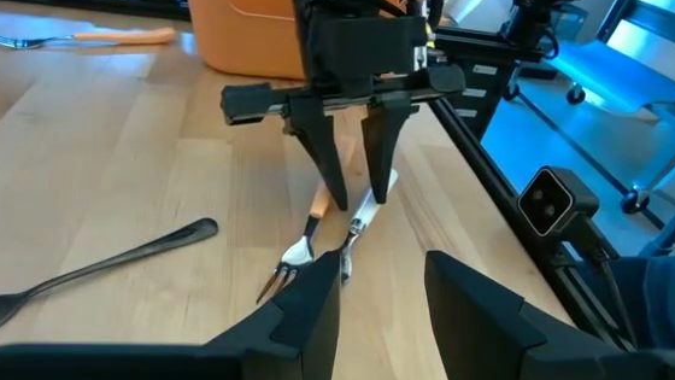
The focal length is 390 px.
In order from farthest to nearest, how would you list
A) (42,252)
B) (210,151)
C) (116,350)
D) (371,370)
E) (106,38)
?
(106,38), (210,151), (42,252), (371,370), (116,350)

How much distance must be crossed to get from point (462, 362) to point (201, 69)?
456mm

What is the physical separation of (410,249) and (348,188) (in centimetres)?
7.7

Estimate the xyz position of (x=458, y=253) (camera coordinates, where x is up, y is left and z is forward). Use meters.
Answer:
(-0.049, -0.093, 0.296)

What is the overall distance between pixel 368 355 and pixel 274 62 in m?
0.343

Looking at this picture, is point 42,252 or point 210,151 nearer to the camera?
point 42,252

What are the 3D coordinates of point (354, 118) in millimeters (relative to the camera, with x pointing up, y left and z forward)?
(78, -19, 429)

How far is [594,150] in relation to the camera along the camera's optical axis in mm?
2319

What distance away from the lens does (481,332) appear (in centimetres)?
7.1

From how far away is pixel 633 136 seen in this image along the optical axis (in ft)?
8.341

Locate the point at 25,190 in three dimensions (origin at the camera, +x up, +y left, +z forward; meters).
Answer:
(0.000, 0.218, 0.275)

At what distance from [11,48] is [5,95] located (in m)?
0.102

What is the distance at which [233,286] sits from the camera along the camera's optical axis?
9.51 inches

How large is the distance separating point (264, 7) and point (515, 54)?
0.433 m

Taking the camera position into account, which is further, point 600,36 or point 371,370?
point 600,36

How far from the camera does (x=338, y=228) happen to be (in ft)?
0.970

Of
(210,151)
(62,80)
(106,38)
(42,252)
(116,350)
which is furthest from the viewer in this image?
(106,38)

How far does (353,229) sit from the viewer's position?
0.291 m

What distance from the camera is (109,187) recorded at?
28.9 centimetres

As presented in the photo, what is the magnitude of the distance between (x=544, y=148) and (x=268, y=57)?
2.246 m

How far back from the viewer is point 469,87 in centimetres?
70.0

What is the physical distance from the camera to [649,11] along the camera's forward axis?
235.5 centimetres

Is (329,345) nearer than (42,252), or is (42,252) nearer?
(329,345)
